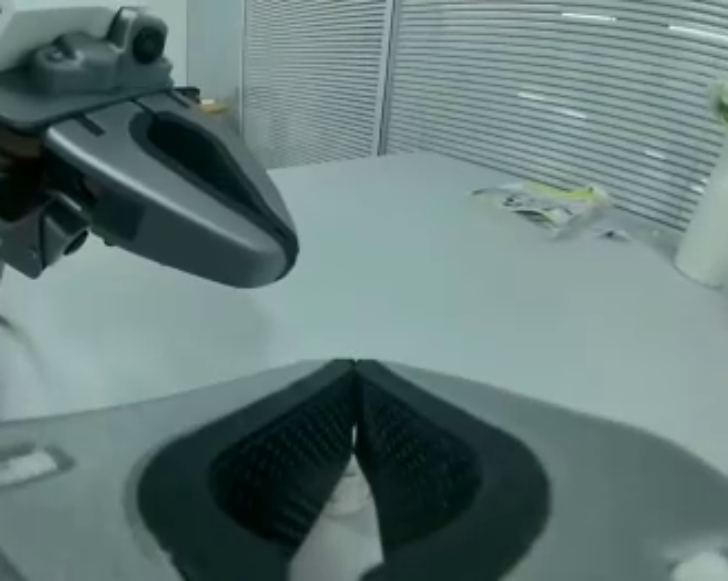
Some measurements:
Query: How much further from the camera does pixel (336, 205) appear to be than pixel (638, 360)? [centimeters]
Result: Approximately 26.5 cm.
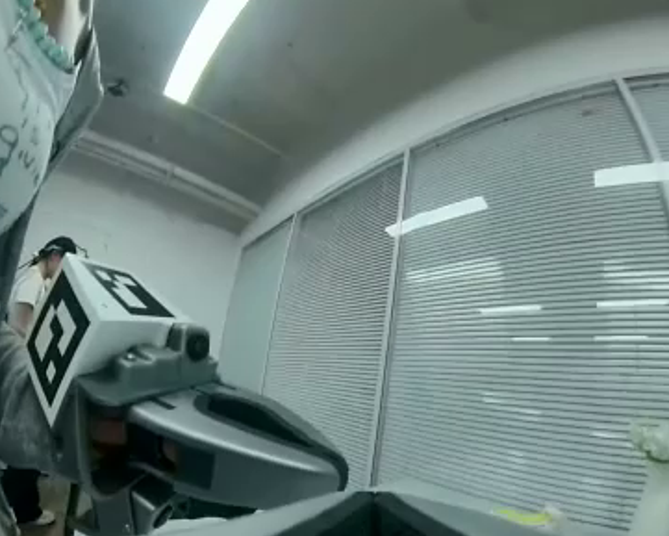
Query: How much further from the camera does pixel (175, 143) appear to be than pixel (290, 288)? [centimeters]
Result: Approximately 102.2 cm.
